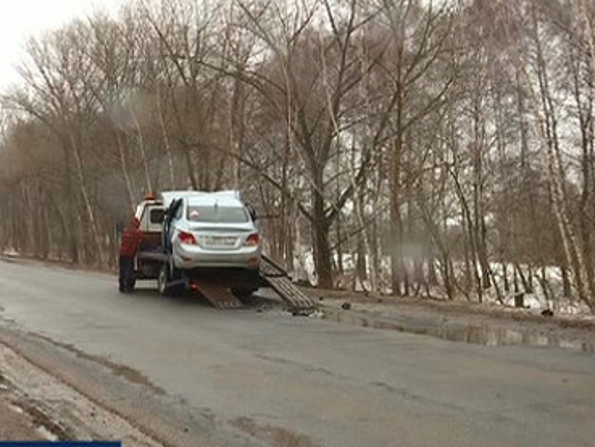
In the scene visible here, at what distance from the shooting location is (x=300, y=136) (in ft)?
83.4

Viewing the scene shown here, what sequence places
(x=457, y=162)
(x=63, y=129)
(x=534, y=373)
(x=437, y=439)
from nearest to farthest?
1. (x=437, y=439)
2. (x=534, y=373)
3. (x=457, y=162)
4. (x=63, y=129)

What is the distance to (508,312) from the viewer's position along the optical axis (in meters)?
15.2

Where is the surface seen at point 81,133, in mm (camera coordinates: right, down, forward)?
(-12090, -5094, 51087)

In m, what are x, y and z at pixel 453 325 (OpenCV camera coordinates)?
(2.49, 1.62, 13.93)

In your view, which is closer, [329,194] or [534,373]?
[534,373]

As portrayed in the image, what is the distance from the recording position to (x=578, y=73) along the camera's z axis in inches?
1017

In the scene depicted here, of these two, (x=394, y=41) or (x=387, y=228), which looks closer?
(x=394, y=41)

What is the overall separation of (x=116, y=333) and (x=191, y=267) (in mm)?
4618

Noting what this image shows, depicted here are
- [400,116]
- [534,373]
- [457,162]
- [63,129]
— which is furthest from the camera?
[63,129]

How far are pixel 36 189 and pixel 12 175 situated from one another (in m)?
2.02

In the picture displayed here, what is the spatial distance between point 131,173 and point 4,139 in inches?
1358

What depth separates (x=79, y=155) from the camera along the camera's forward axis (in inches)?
2005

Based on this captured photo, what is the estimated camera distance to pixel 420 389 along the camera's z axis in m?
8.57

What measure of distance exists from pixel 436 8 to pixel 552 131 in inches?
220

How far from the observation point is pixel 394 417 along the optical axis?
7452 millimetres

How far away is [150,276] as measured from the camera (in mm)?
21106

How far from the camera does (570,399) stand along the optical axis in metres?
7.85

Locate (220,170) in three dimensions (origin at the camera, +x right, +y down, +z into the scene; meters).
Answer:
(-3.22, -2.24, 37.50)

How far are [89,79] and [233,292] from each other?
109ft

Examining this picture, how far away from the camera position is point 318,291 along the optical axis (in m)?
21.3

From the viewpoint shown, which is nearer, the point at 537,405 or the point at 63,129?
the point at 537,405

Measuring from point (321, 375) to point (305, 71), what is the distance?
58.0 ft
